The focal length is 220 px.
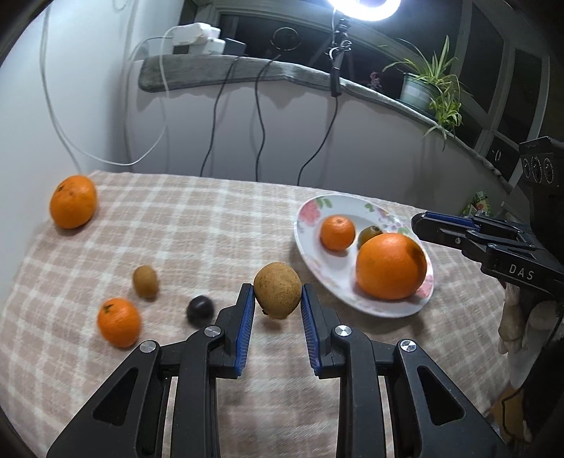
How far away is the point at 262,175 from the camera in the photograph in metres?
0.509

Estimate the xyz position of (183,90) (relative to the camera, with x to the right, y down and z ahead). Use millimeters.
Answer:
(-194, -293, 340)

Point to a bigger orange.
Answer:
[73, 206]

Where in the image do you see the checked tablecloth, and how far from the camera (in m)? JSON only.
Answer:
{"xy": [197, 225], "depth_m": 0.228}

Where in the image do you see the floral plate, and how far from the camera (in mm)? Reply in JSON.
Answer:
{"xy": [310, 260], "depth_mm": 182}

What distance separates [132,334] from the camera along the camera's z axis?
116 mm

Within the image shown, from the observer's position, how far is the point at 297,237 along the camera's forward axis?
196 mm

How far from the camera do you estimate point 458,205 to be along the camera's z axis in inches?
25.44

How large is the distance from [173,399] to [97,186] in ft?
1.004

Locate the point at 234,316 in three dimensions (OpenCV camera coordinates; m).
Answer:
(-0.019, 0.036, 0.089)

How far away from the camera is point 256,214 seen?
264mm

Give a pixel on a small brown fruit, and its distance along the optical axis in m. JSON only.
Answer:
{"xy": [145, 281], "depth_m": 0.148}

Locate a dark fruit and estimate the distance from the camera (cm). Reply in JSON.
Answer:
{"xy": [200, 309], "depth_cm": 14.4}

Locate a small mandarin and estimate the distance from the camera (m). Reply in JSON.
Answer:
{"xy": [337, 232], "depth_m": 0.217}

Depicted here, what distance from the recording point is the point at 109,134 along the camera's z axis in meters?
0.310

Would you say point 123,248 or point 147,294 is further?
point 123,248

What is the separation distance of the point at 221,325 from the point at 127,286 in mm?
132

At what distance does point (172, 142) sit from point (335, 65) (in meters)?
0.393

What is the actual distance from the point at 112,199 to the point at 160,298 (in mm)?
175

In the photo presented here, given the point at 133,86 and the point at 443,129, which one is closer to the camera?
the point at 133,86

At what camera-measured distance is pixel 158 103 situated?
347 millimetres

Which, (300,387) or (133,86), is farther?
(133,86)

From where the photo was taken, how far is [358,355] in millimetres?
62
